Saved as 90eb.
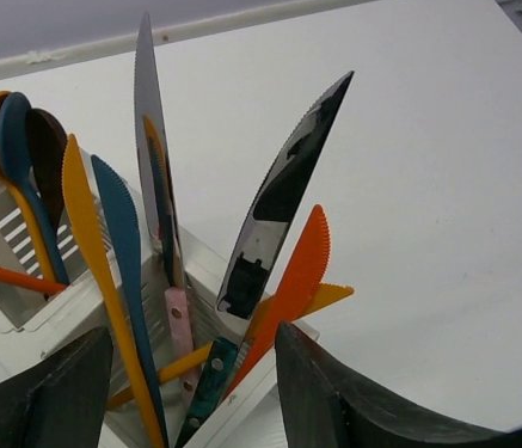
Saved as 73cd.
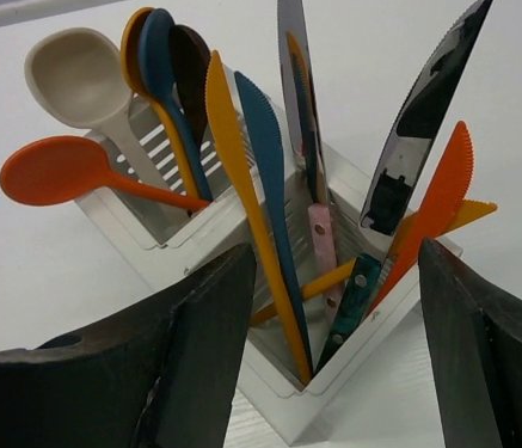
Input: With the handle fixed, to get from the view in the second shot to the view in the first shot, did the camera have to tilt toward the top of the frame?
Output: Yes
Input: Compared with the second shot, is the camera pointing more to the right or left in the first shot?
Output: Right
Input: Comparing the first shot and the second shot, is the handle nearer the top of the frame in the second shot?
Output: Yes
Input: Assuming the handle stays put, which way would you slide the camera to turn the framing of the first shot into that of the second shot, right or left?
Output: Left
